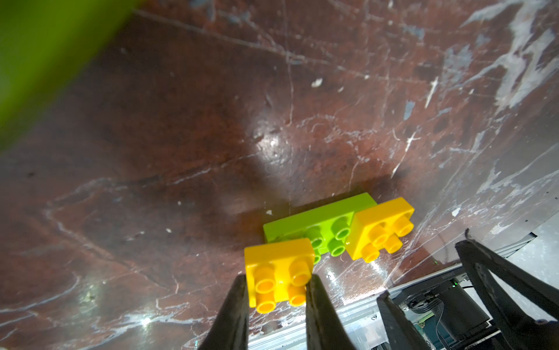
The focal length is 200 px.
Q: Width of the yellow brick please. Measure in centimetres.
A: 2.8cm
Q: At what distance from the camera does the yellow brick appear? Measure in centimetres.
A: 8.6cm
